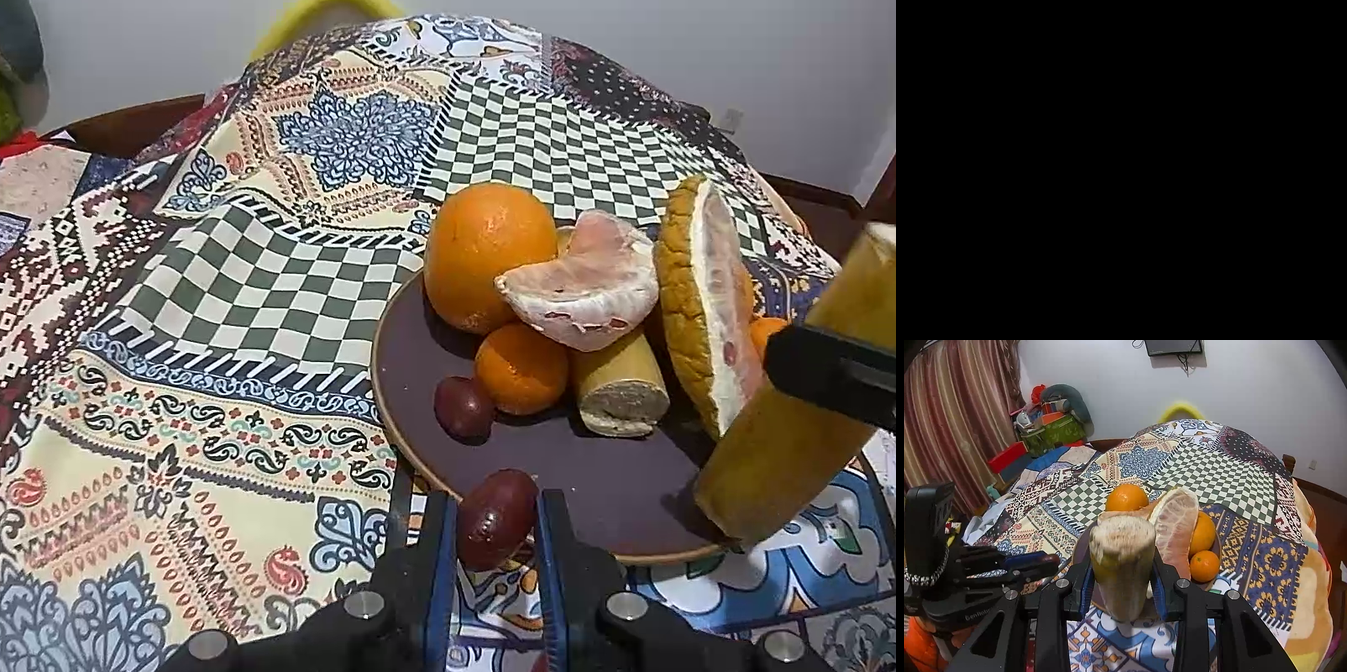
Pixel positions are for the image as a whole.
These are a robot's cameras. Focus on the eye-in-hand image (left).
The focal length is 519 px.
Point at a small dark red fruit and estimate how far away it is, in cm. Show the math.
Position in the image: (494, 519)
Endpoints: (494, 570), (500, 469)
Span in the image = √((500 − 494)² + (570 − 469)²) = 101 px
True span ≈ 2.4 cm
Depth = focal length × true span / span in the image = 519 × 2.4 / 101 = 12.3 cm
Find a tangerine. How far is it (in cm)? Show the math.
Position in the image: (521, 368)
Endpoints: (478, 348), (561, 397)
Span in the image = √((561 − 478)² + (397 − 348)²) = 96 px
True span ≈ 3.7 cm
Depth = focal length × true span / span in the image = 519 × 3.7 / 96 = 20.0 cm
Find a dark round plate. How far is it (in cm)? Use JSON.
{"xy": [583, 474], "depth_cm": 19.2}
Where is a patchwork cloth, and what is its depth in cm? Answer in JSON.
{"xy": [204, 339], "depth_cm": 20.1}
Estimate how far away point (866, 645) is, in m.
0.151
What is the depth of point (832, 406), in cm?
10.1
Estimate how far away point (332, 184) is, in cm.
30.5
